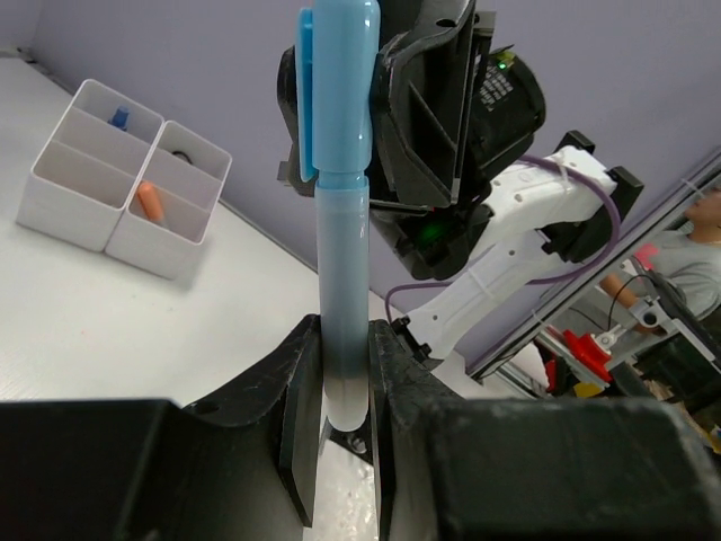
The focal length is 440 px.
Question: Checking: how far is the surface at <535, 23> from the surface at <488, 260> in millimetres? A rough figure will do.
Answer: 408 mm.

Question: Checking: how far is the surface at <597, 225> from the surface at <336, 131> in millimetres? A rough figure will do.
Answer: 428 mm.

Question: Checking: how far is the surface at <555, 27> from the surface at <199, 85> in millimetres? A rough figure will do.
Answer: 589 mm.

